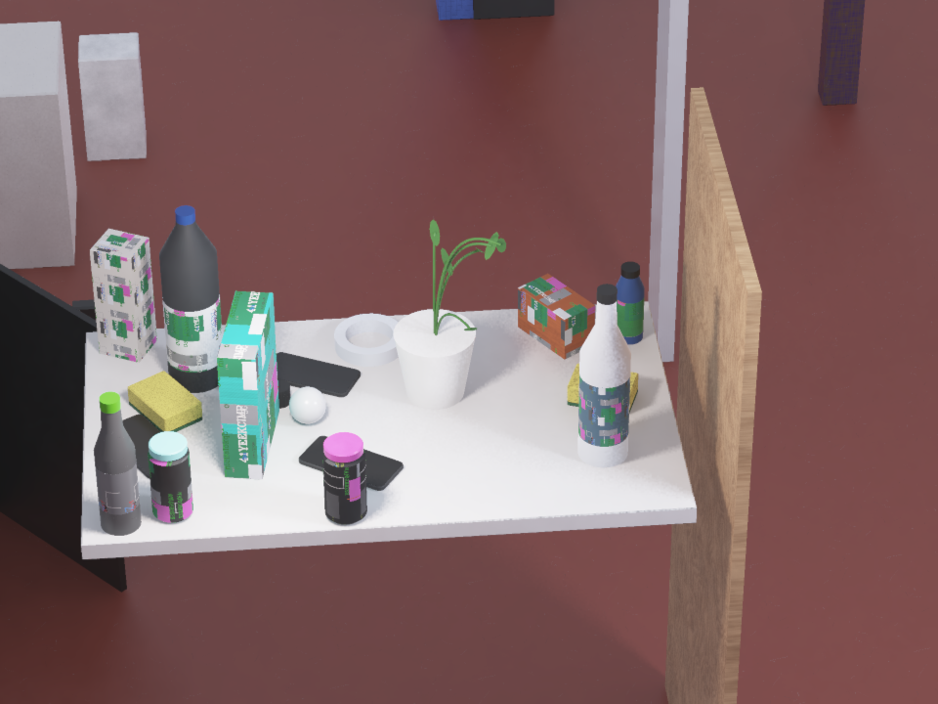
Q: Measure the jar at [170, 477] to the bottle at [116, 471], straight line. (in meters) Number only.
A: 0.08
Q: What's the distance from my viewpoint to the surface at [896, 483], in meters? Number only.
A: 5.97
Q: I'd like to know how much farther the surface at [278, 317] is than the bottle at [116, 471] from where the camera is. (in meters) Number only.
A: 1.98
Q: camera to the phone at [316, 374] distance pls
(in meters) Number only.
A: 4.82
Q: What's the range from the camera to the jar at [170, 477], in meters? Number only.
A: 4.48
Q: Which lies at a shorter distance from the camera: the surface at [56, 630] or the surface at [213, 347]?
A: surface at [213, 347]
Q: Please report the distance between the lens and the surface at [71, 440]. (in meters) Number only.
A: 5.60
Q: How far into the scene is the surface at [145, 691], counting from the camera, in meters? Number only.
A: 5.50
